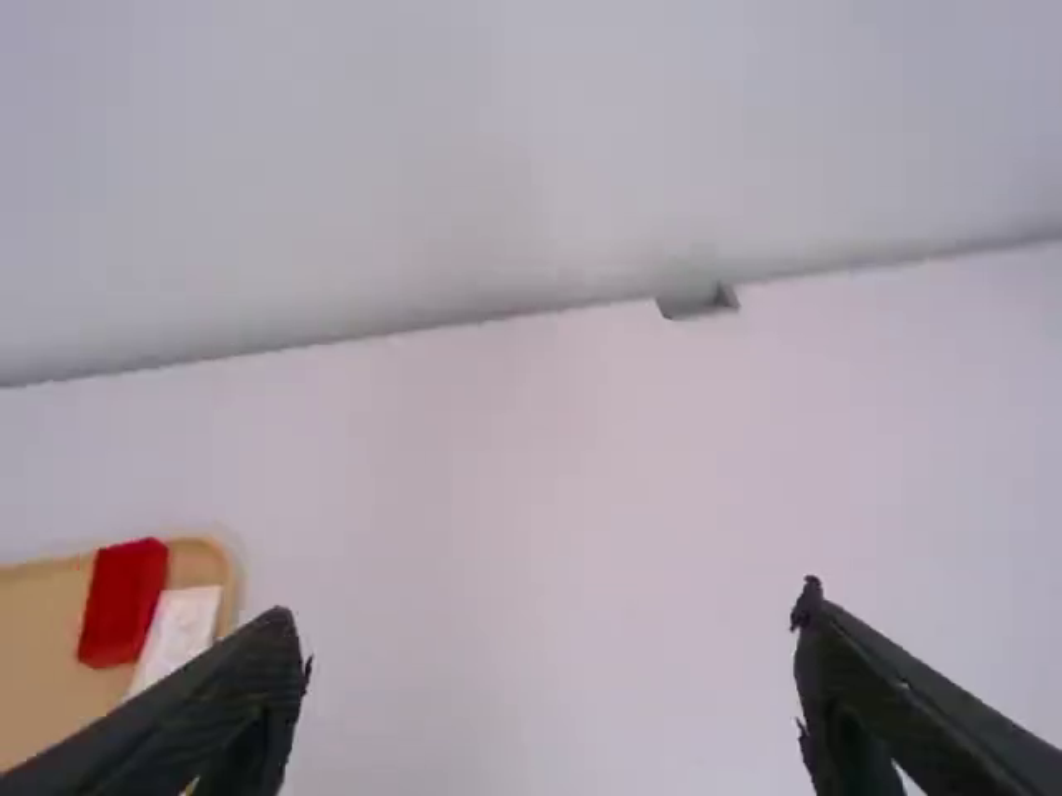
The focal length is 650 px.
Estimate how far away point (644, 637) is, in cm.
35.8
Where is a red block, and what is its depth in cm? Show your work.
Position in the image: (125, 602)
Edge pixels: (112, 668), (136, 540)
Apparent size = sqrt((136 - 112)^2 + (668 - 540)^2) = 130 px
Actual size: about 6.8 cm
Depth = focal length * actual size / apparent size = 650 * 6.8 / 130 = 34.0 cm
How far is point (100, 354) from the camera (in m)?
0.511
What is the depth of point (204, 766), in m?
0.070
